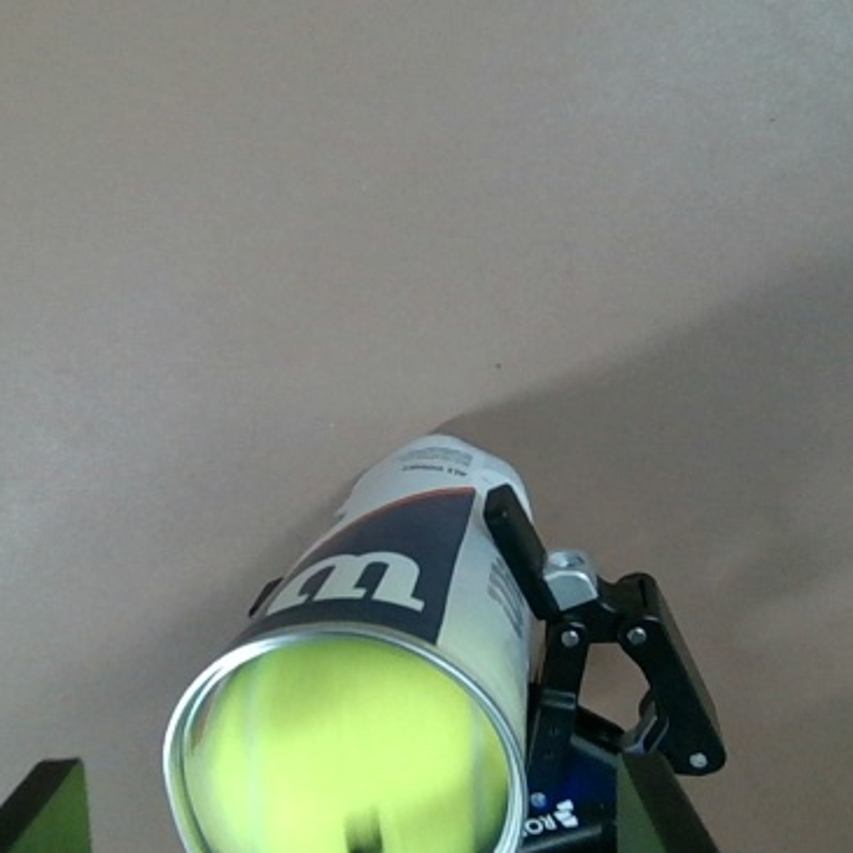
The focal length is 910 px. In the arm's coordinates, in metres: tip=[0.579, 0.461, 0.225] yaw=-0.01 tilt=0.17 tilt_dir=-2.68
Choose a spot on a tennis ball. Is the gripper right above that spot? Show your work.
Tennis ball: pixel (348, 777)
Where the gripper would land: (391, 667)
Error right in the image ≈ -0.010 m
Error up in the image ≈ -0.025 m
Image right, in the arm's axes = (cos(yaw), sin(yaw)) = (cos(-0.01), sin(-0.01)) = (1.000, -0.010)
Image up, in the arm's axes = (-sin(yaw), cos(yaw)) = (0.010, 1.000)
Move = error right × image right + error up × image up = -0.010 × (1.000, -0.010) + (-0.025) × (0.010, 1.000) = (-0.010, -0.025) m
Target = tip + move = (0.579, 0.461) + (-0.010, -0.025) = (0.569, 0.436) m
Distance to move = √((-0.010)² + (-0.025)²) = 0.027 m
Lined up (within 0.02 m)? 0.027 ≥ 0.02, so no
